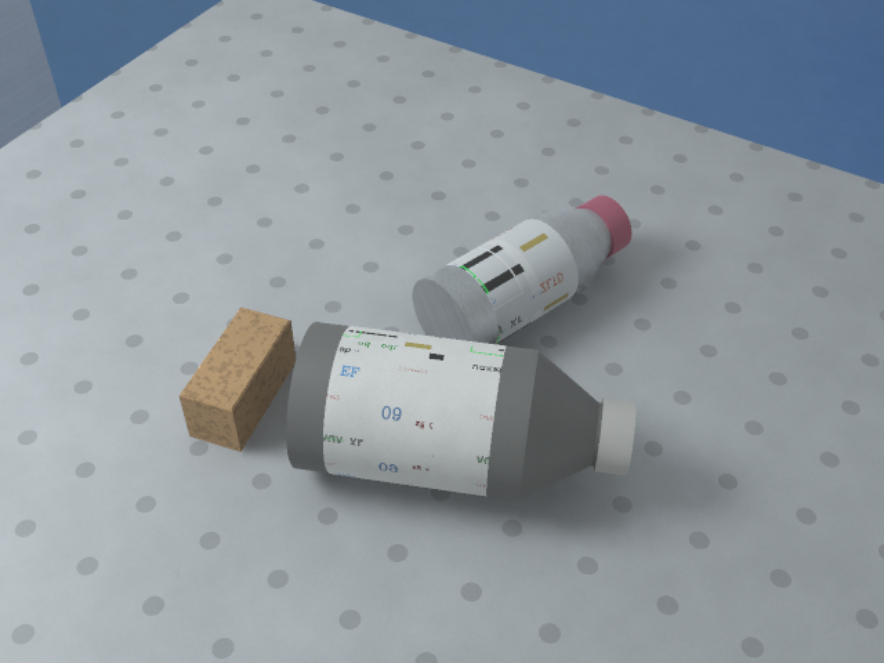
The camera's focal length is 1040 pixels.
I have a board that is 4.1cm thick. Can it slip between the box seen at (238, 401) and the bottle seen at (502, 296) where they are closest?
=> Yes
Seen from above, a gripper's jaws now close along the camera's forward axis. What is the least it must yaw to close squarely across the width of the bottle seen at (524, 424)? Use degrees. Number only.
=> 9
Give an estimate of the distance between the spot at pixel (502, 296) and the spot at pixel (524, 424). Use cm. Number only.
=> 9.1
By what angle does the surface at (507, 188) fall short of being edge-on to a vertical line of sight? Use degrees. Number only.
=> 90
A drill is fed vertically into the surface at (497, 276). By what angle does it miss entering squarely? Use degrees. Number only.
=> 24
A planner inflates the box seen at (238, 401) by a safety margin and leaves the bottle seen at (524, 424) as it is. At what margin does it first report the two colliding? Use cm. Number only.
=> 2.1
